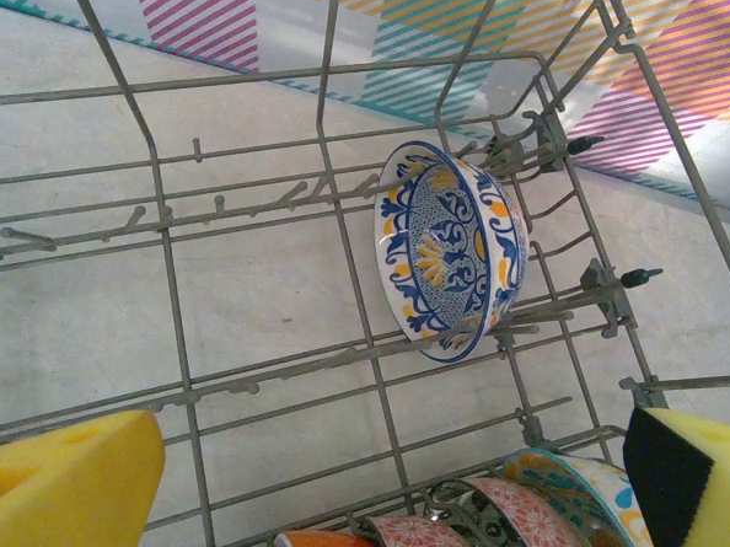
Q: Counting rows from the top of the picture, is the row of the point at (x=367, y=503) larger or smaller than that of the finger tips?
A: Larger.
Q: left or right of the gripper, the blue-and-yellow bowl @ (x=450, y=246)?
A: Right.
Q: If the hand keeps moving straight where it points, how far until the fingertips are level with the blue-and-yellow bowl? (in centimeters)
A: 21.6 centimeters.
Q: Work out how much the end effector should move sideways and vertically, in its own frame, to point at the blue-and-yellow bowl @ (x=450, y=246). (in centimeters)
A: Right 3.8 centimeters, down 6.2 centimeters.
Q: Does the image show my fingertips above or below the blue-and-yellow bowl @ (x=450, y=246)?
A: Below.
